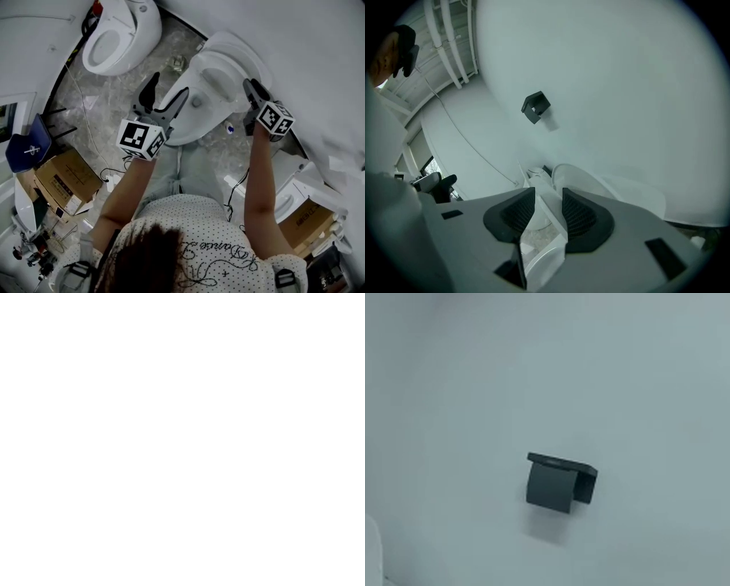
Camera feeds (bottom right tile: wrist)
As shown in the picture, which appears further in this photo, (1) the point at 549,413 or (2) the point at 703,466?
(1) the point at 549,413

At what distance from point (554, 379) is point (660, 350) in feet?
1.18

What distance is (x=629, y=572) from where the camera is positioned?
47.5cm

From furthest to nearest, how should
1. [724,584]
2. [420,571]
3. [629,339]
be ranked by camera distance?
[420,571]
[629,339]
[724,584]

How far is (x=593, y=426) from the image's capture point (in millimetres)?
641

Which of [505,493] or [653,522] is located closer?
[653,522]

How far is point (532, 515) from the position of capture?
0.64 meters

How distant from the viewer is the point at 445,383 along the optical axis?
97.9cm

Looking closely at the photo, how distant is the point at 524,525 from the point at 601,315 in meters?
0.78

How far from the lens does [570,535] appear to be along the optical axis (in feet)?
1.88

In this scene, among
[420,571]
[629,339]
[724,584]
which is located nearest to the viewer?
[724,584]

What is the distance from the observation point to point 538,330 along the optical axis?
85.3cm

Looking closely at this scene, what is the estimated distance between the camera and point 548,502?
1.740ft

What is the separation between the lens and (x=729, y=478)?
44.1cm

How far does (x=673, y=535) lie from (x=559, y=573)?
13.83 inches

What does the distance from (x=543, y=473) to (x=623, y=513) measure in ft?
0.79

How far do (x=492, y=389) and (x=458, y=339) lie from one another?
0.42 meters

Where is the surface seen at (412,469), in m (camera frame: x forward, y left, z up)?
(0.924, 0.594, -0.104)

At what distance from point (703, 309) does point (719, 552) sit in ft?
2.74

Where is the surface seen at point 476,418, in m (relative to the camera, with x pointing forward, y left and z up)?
(0.836, 0.261, 0.083)

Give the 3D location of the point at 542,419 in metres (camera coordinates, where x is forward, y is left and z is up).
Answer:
(0.718, 0.016, 0.064)

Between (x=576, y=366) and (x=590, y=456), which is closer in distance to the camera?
(x=590, y=456)

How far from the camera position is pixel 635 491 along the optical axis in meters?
0.54
